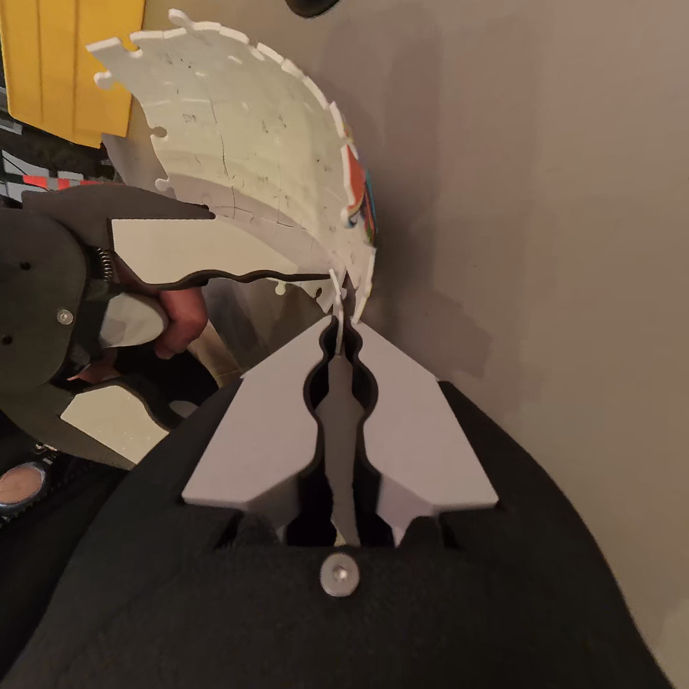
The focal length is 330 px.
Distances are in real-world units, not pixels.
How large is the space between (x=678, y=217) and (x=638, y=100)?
0.03m

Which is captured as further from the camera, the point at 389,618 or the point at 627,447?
the point at 627,447

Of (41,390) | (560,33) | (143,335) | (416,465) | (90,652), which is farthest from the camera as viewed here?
(143,335)

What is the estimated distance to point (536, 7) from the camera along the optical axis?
0.313 feet

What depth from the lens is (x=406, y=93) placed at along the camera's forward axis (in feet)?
0.41

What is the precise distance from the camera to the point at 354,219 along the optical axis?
0.345 feet

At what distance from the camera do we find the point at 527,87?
9.8 cm

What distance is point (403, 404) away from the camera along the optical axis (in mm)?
87

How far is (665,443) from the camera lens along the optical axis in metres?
0.08

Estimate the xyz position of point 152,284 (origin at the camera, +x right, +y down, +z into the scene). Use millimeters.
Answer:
(-80, -25, 136)

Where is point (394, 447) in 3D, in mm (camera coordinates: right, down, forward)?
(11, 24, 75)

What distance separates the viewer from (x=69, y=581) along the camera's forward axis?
0.165ft

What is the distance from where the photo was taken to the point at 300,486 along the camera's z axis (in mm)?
69

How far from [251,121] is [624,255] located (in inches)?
5.30

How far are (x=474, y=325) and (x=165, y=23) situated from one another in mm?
370

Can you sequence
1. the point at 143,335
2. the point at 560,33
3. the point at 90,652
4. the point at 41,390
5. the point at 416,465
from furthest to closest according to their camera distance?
the point at 143,335
the point at 41,390
the point at 560,33
the point at 416,465
the point at 90,652

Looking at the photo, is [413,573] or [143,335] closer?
[413,573]

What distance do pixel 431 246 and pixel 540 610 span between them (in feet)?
0.36

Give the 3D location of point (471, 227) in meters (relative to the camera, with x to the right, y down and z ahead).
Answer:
(0.043, -0.040, 0.113)

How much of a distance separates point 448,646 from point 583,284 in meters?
0.09

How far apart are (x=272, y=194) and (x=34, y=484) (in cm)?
21.1

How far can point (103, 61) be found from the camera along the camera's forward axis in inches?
4.73

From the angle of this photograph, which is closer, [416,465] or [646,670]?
[646,670]
